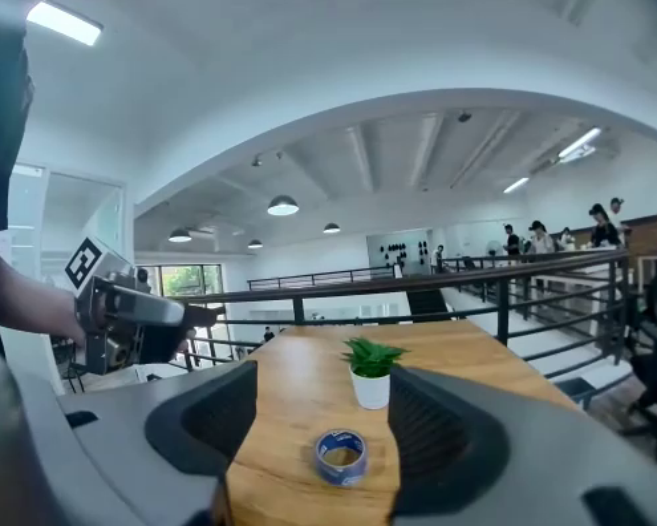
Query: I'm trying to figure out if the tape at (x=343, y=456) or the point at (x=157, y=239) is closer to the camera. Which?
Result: I'd say the tape at (x=343, y=456).
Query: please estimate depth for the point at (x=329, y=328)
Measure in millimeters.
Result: The camera is 1078 mm from the point at (x=329, y=328).
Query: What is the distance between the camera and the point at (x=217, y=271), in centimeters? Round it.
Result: It's roughly 727 cm from the lens.
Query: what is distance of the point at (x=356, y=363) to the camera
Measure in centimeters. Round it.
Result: Its depth is about 44 cm.
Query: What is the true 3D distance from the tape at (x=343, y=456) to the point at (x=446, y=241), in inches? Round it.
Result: My estimate is 295 in.
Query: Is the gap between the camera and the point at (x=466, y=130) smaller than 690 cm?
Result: yes
